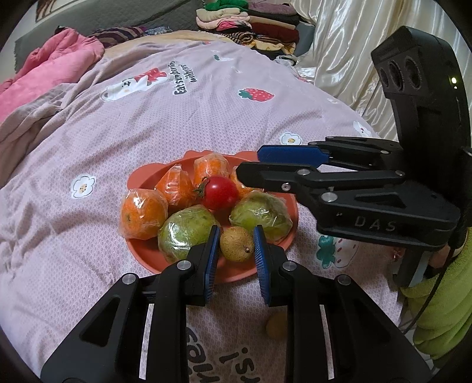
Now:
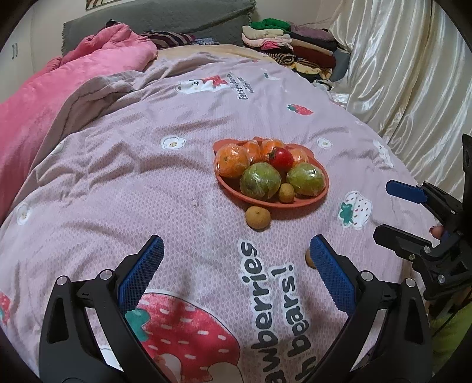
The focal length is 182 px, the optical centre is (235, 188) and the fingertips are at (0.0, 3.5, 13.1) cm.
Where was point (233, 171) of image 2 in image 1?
[143, 234]
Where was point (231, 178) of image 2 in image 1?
[145, 240]
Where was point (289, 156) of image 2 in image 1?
[230, 187]
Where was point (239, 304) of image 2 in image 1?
out of view
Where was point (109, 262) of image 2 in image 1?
out of view
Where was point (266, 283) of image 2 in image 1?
[214, 372]
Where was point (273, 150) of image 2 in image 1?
[201, 183]
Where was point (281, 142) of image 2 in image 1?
[221, 158]
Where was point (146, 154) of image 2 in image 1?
[52, 214]
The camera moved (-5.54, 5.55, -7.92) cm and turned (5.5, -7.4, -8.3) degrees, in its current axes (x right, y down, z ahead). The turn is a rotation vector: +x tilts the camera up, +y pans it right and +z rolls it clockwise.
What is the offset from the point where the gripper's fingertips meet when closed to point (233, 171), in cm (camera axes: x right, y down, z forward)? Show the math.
Same point in image 1: (143, 234)
Lens distortion: too large to triangulate
Depth ≈ 20.2 cm
Right of the camera = (x - centre x) × depth / focal length = (233 - 235) × 20.2 / 182 = -0.2 cm
Down from the camera = (y - centre y) × depth / focal length = (171 - 188) × 20.2 / 182 = -1.9 cm
Offset = (right, down, depth) - fingertips = (-0.2, -1.9, 20.2) - (0.0, 3.5, 13.1) = (-0.2, -5.4, 7.1) cm
Would the fingertips close on that exact spot? no
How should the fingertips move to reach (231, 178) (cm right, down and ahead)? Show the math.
Same point in image 1: (145, 240)
Lens distortion: too large to triangulate
Depth ≈ 21.2 cm
Right of the camera = (x - centre x) × depth / focal length = (231 - 235) × 21.2 / 182 = -0.5 cm
Down from the camera = (y - centre y) × depth / focal length = (178 - 188) × 21.2 / 182 = -1.2 cm
Offset = (right, down, depth) - fingertips = (-0.5, -1.2, 21.2) - (0.0, 3.5, 13.1) = (-0.5, -4.7, 8.1) cm
Would the fingertips close on that exact spot? no
